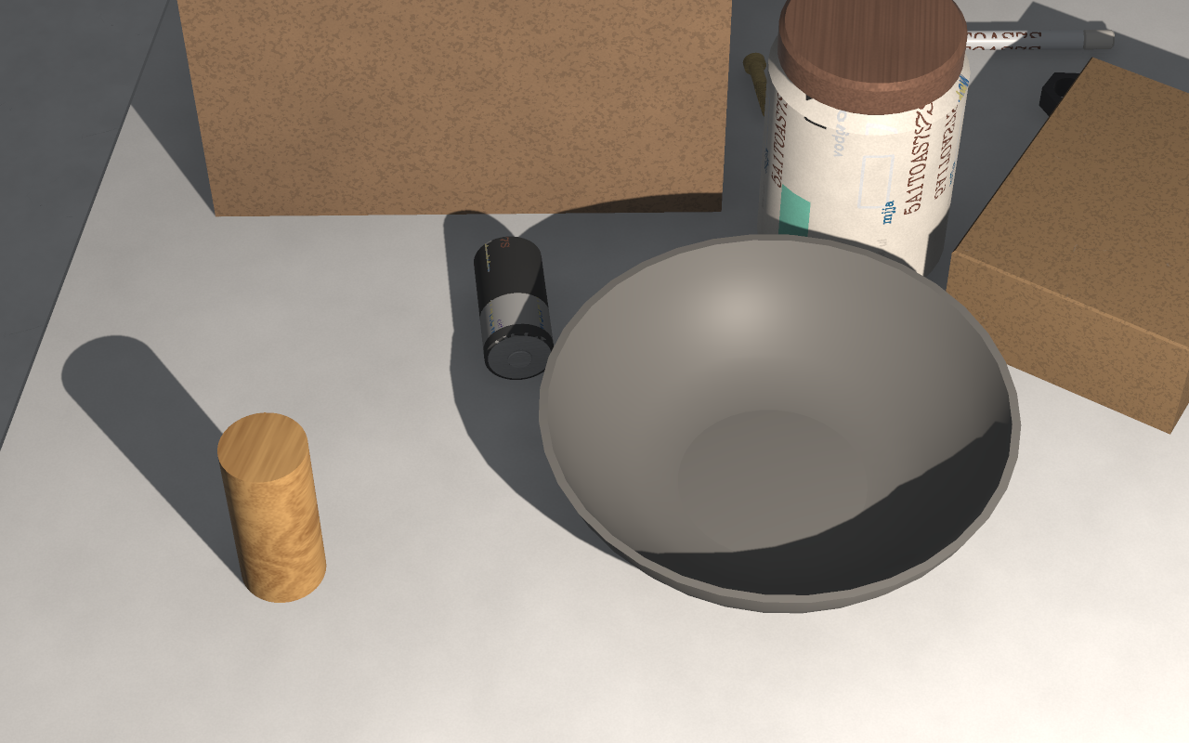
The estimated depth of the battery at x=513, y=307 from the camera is 0.869 metres.
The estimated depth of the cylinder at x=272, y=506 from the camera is 0.775 metres.
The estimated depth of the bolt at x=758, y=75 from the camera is 0.979 metres.
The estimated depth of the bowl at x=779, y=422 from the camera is 0.862 metres.
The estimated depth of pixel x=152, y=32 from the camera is 2.394 metres.
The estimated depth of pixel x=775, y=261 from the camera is 0.867 metres.
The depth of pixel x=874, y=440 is 0.855 metres.
